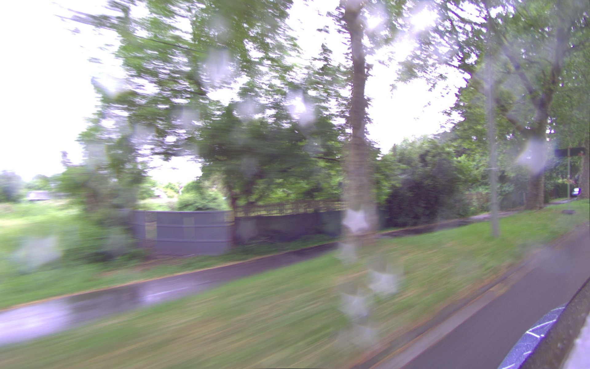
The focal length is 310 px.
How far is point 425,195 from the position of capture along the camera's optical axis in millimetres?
19698

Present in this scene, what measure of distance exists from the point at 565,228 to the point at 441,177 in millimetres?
8241

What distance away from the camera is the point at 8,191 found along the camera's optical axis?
94.1ft

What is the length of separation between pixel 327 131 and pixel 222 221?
556 cm

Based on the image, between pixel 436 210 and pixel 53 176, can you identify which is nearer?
pixel 53 176

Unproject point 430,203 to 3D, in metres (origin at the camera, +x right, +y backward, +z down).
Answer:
(8.83, -19.29, 1.38)

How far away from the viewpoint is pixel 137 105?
12762 millimetres

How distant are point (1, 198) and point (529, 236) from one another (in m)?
38.3

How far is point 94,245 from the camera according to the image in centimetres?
1051

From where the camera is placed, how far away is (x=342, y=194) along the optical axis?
62265mm

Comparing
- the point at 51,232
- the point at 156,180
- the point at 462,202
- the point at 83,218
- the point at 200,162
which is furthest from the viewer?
the point at 156,180

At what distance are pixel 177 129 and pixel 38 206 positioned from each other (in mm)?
24646

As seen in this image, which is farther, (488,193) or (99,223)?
(488,193)

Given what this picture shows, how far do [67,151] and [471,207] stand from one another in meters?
28.8

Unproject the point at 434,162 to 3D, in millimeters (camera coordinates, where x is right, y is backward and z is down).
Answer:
(8045, -17106, -1017)

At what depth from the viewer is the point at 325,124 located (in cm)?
1225

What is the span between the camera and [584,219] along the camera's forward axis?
37.5 ft

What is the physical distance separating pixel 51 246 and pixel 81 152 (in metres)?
3.70

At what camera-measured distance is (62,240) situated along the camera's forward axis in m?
10.3

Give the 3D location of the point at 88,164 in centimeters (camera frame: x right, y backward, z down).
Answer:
(-873, -1315, -68)

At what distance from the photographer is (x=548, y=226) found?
346 inches

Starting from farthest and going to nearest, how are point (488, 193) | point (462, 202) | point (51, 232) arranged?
1. point (488, 193)
2. point (462, 202)
3. point (51, 232)
